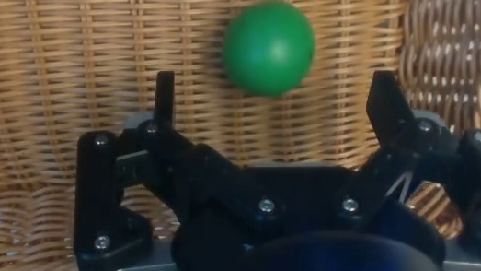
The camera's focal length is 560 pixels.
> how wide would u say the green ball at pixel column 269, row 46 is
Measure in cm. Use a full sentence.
A gripper closing on the green ball at pixel column 269, row 46 needs an opening of about 4.3 cm.
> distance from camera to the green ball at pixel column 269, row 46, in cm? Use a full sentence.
The green ball at pixel column 269, row 46 has a depth from the camera of 25.6 cm.
